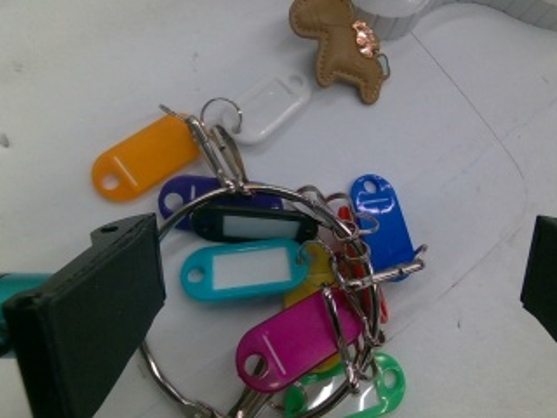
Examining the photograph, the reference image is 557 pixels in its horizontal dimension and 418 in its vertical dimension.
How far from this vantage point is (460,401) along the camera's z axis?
146mm

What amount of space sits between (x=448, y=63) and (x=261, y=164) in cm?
11.8

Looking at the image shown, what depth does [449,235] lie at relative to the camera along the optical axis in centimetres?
16.6

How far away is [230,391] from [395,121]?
0.452ft

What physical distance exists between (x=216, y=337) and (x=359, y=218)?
0.072 meters

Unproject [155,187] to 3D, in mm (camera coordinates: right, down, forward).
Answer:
(-48, -9, 152)

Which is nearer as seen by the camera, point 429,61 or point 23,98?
point 23,98

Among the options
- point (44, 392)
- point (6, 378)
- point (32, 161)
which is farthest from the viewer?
point (32, 161)

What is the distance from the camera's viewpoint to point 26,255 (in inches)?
5.49

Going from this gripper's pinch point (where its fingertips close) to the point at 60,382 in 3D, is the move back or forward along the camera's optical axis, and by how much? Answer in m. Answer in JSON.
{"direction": "back", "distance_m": 0.053}

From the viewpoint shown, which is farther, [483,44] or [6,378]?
[483,44]

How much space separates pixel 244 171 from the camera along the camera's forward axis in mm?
160

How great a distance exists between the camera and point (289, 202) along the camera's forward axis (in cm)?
14.9

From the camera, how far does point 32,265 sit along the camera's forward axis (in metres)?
0.139

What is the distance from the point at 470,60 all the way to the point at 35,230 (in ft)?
0.723

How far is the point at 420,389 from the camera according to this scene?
0.145m

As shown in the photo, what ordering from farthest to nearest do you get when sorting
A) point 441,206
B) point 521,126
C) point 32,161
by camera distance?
1. point 521,126
2. point 441,206
3. point 32,161

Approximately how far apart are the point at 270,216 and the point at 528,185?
0.136m

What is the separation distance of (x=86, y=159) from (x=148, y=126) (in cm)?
2.7

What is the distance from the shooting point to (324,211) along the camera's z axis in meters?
0.138

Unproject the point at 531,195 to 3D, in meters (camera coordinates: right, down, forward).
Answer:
(0.126, -0.007, 0.179)

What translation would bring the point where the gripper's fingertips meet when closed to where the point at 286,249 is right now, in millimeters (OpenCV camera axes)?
(-15, 9, 31)

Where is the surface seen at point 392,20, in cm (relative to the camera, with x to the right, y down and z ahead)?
(5.7, -9.4, 18.3)

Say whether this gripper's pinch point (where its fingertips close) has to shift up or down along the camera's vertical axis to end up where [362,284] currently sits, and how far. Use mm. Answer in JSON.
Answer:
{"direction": "down", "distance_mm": 20}

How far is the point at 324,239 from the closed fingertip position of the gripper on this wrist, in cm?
3.3

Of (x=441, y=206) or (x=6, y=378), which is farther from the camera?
(x=441, y=206)

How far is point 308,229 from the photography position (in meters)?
0.141
